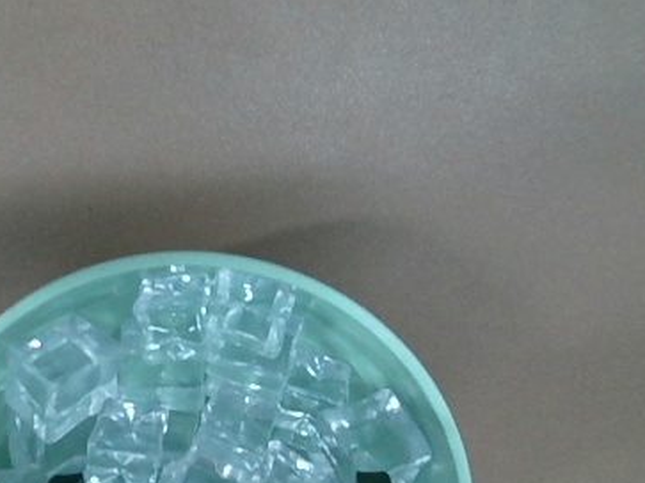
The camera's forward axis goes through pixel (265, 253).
Give me the signed offset of the ice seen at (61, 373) from the camera along each of the axes x right, y down, z forward, in centimetres. Answer: -5.2, 3.0, 17.4
